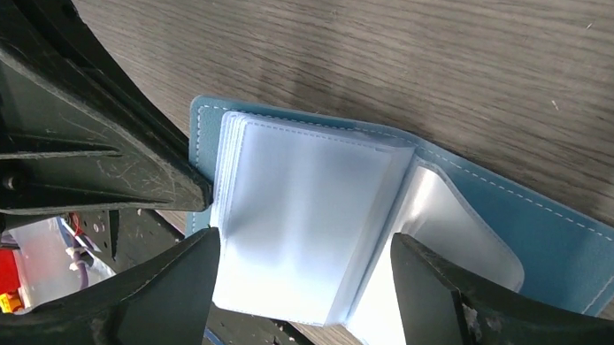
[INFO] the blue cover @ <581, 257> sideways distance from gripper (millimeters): 88 right
